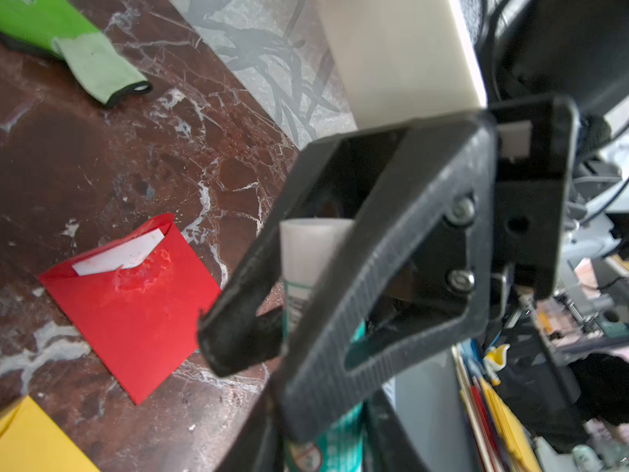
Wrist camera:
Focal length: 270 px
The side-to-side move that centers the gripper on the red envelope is 6.1 inches left.
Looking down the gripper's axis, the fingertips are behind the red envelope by 4.1 inches.
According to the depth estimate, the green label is 2.8 inches from the camera.
